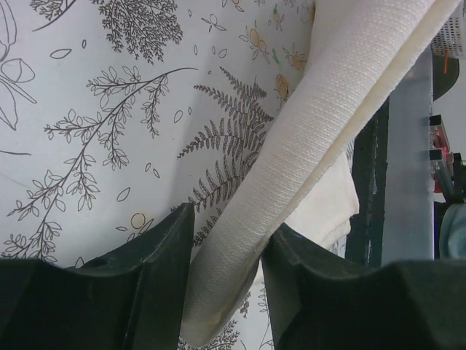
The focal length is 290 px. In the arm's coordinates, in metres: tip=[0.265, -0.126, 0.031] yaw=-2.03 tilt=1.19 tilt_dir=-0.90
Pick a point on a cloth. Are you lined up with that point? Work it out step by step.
Cloth: at (382, 36)
Spot straight below the gripper: (202, 211)
Gap right in the image ≈ -0.004 m
Gap up in the image ≈ 0.060 m
Image right, in the arm's axes = (cos(yaw), sin(yaw)) = (cos(-2.03), sin(-2.03)) = (-0.443, -0.896)
Image up, in the arm's axes = (-sin(yaw), cos(yaw)) = (0.896, -0.443)
Move = gap right × image right + gap up × image up = -0.004 × (-0.443, -0.896) + 0.060 × (0.896, -0.443) = (0.056, -0.023) m
New position = tip + move = (0.265, -0.126) + (0.056, -0.023) = (0.321, -0.149) m
Length of the move = √(0.056² + (-0.023)²) = 0.061 m
Lined up (within 0.02 m)? 0.061 ≥ 0.02, so no
